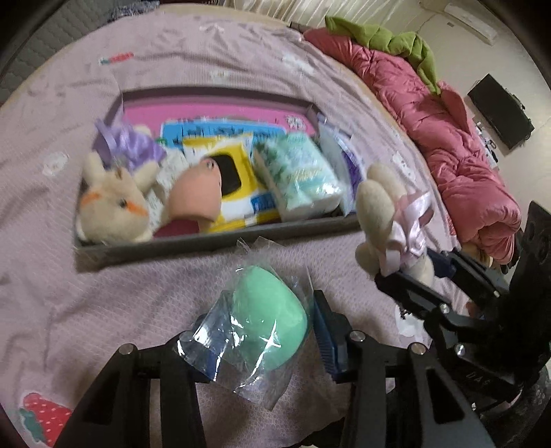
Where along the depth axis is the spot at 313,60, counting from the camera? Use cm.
45.5
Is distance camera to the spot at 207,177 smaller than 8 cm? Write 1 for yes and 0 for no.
0
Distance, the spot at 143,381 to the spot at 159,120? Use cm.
26.5
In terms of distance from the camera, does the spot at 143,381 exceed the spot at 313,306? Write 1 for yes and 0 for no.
0
